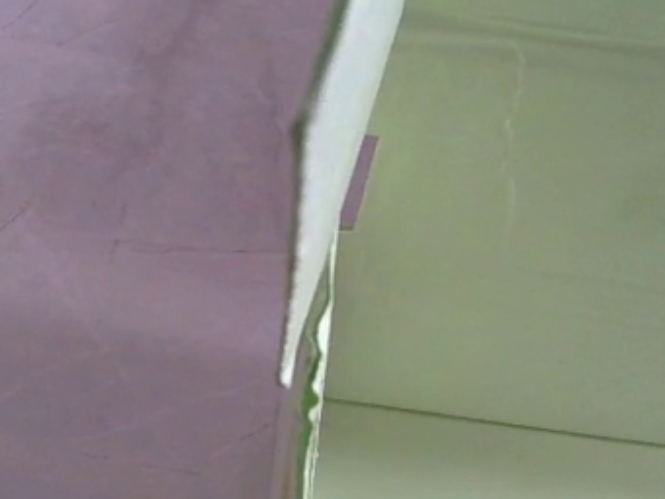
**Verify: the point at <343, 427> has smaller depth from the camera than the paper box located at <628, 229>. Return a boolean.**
False

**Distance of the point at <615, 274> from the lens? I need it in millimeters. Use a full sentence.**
In camera coordinates, the point at <615, 274> has a depth of 127 millimetres.

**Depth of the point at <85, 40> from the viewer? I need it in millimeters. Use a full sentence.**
As far as I can tell, the point at <85, 40> is 213 millimetres from the camera.

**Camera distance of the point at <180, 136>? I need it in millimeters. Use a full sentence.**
Seen from the camera, the point at <180, 136> lies at a depth of 200 millimetres.

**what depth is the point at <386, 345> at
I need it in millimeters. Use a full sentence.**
The range from the camera to the point at <386, 345> is 145 millimetres.

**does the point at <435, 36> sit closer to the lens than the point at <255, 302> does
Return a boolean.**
True

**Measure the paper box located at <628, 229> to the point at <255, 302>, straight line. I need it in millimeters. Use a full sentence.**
From the paper box located at <628, 229> to the point at <255, 302> it is 86 millimetres.

